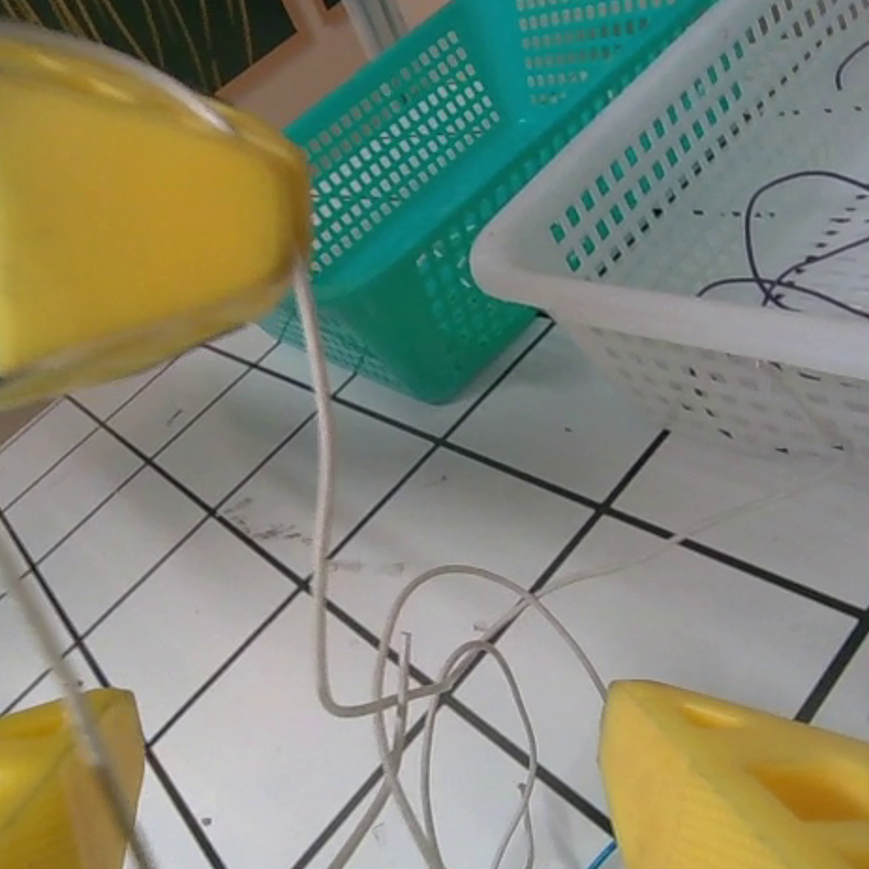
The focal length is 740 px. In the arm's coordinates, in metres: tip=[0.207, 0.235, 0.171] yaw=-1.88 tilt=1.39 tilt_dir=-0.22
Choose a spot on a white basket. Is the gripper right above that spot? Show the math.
White basket: at (610, 241)
Where the gripper would land: below the image
Error right in the image ≈ 0.077 m
Error up in the image ≈ 0.245 m
Image right, in the arm's axes = (cos(yaw), sin(yaw)) = (cos(-1.88), sin(-1.88)) = (-0.304, -0.953)
Image up, in the arm's axes = (-sin(yaw), cos(yaw)) = (0.953, -0.304)
Move = error right * image right + error up * image up = 0.077 * (-0.304, -0.953) + 0.245 * (0.953, -0.304) = (0.210, -0.148) m
Target = tip + move = (0.207, 0.235) + (0.210, -0.148) = (0.417, 0.087) m
Length of the move = sqrt(0.210^2 + (-0.148)^2) = 0.257 m
Lined up (within 0.02 m)? 0.257 >= 0.02, so no
